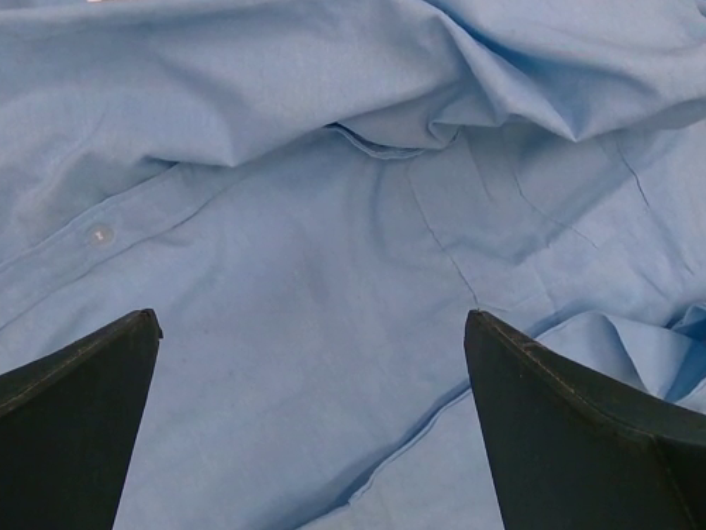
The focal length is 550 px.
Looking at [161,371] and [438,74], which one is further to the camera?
[161,371]

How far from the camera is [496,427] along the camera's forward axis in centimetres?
12.6

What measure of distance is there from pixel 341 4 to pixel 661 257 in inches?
9.67

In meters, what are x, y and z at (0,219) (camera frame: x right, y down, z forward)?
(-0.169, -0.022, 0.255)

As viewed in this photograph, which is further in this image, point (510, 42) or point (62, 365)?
point (510, 42)

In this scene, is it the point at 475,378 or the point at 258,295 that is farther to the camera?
the point at 258,295

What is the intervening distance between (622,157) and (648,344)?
0.368 ft

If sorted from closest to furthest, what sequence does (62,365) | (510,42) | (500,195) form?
(62,365) → (510,42) → (500,195)

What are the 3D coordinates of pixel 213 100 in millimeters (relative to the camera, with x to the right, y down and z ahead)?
(-65, -76, 252)

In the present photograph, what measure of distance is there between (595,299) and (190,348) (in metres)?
0.23

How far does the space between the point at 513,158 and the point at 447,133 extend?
0.227ft

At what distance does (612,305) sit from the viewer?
1.088ft

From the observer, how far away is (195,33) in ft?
0.78

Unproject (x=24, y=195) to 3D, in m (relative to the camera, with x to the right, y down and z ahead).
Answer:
(-0.156, -0.033, 0.253)

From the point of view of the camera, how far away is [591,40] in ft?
0.70

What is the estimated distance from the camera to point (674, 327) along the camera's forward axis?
1.083 feet

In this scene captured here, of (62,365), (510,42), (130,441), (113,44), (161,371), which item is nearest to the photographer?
(62,365)

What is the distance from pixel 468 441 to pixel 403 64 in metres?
0.21

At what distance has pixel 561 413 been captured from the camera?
0.296 feet

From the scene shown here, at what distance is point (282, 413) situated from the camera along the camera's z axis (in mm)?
298

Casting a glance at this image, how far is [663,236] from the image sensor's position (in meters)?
0.34

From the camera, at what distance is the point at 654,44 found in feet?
0.74

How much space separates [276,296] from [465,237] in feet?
0.37
